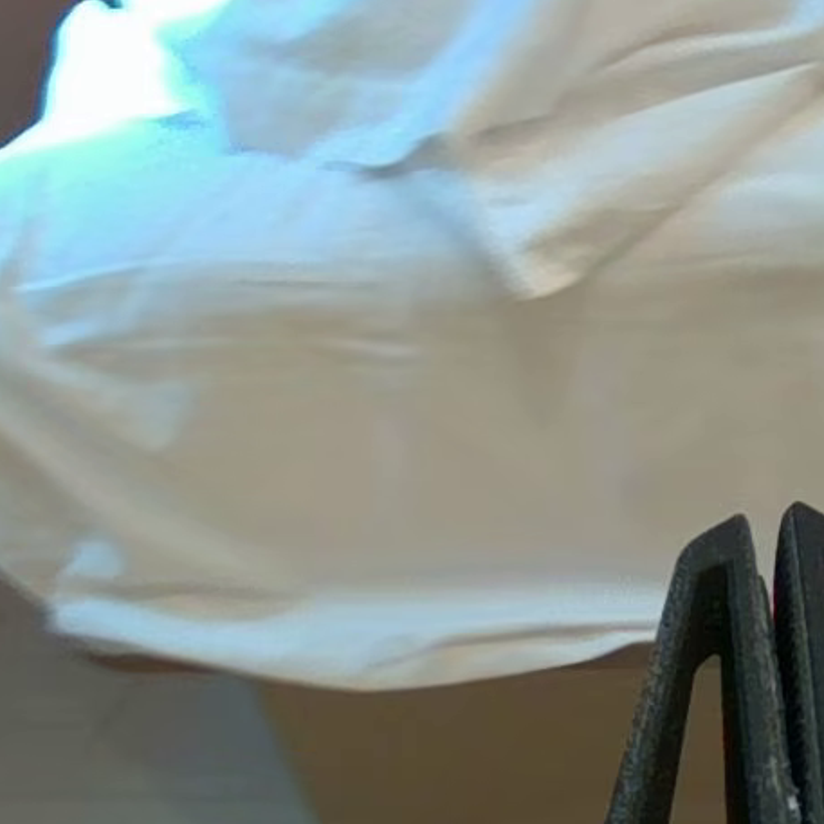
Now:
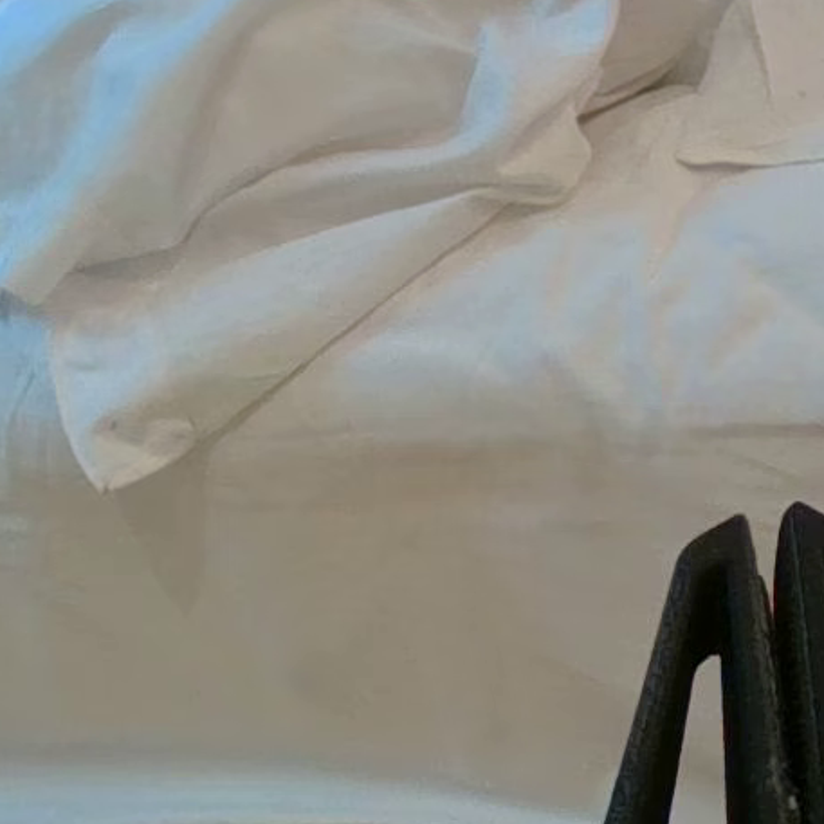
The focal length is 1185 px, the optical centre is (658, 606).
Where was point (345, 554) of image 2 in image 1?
[696, 369]
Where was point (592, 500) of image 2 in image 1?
out of view
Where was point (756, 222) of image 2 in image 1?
out of view
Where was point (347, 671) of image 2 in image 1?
[678, 480]
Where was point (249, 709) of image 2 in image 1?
[583, 520]
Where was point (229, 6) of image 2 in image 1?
out of view
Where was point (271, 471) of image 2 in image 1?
[645, 294]
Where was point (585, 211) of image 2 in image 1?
out of view
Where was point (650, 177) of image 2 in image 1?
out of view
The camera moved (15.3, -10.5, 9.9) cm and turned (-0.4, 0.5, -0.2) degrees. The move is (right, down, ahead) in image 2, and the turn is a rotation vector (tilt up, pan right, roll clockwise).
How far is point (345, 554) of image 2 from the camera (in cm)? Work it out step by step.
In image 1: (696, 369)
Lens distortion: small
With the camera's turn undone = (696, 369) rotated by (0.4, -0.5, 0.2) degrees = (687, 361)
Parallax in x = 687 - 345 = 342 px
Pixels from centre = 687 - 658 = 29 px
Depth = (focal length × move right - pixels from centre × move ahead) / parallax = (1185 × 15.3 - 29 × 9.9) / 342 = (18130.5 - 287.1) / 342 = 17843.4 / 342 = 52.2 cm
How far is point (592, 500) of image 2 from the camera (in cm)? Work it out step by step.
In image 1: out of view, so can't triangulate
Estimated depth ≈ 48.3 cm
